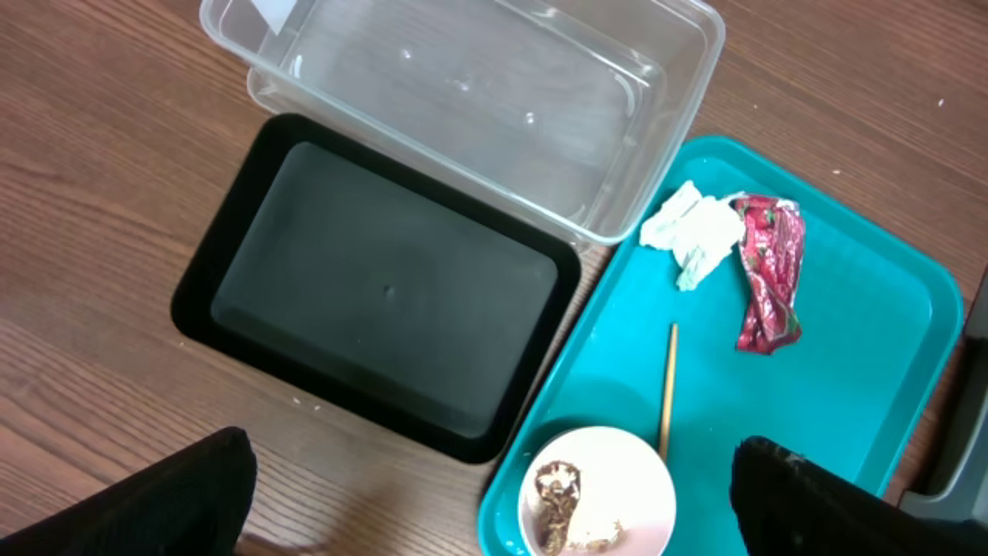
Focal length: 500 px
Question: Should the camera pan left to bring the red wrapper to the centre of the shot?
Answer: no

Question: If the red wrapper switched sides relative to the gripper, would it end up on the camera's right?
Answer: no

